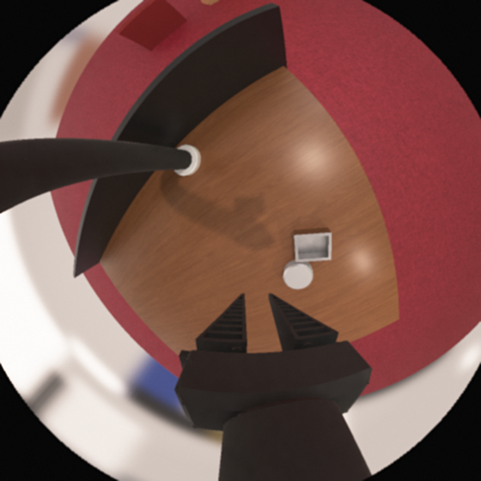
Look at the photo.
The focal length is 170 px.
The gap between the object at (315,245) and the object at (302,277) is 1.1 cm.
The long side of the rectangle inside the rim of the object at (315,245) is 7.9 cm.
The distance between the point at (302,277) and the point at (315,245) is 9.5 cm.
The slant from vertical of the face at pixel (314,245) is 90 degrees.
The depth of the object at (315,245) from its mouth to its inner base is 3.4 cm.
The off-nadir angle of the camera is 27 degrees.
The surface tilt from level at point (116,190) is 90 degrees.
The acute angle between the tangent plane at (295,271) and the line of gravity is 90 degrees.
